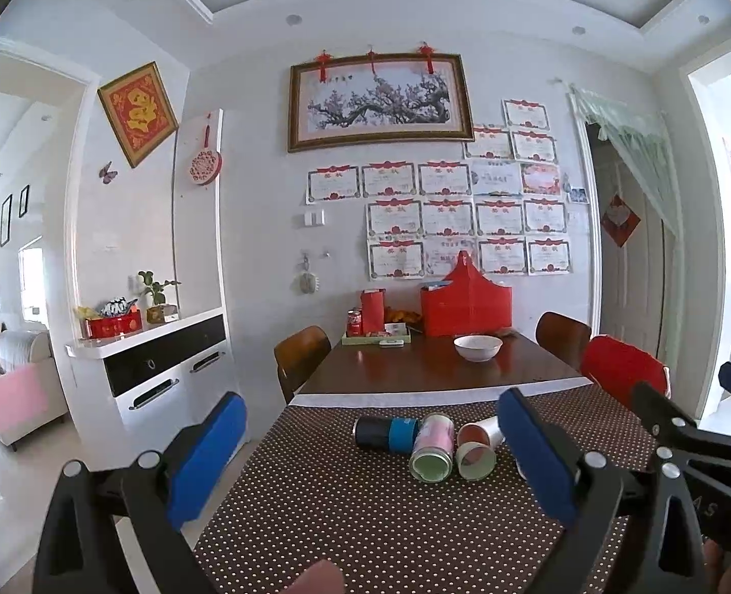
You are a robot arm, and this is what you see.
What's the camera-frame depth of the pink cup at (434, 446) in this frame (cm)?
45.8
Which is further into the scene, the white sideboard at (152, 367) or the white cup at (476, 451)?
white sideboard
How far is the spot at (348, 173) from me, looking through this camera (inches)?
61.7
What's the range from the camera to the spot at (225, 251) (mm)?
1691
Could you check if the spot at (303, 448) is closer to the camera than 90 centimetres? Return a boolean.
true
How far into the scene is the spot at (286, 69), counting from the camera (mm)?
1511
